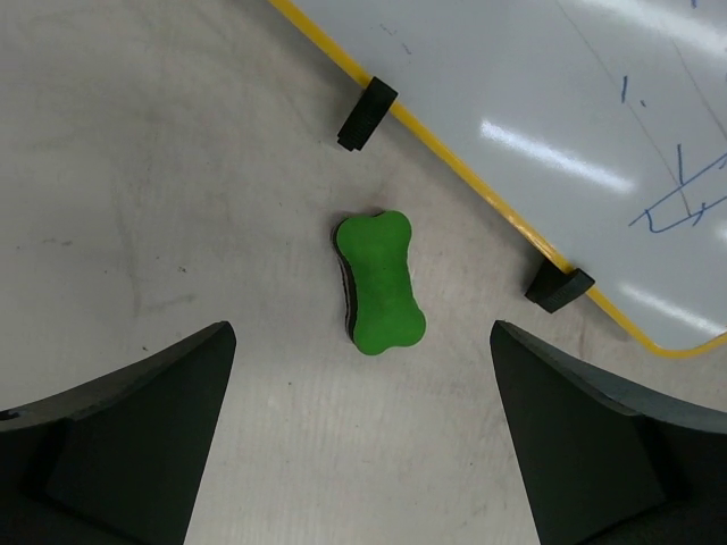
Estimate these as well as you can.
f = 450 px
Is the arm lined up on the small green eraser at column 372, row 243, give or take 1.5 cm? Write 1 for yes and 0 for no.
0
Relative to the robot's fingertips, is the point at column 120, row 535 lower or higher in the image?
lower
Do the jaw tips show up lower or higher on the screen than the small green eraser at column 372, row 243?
lower
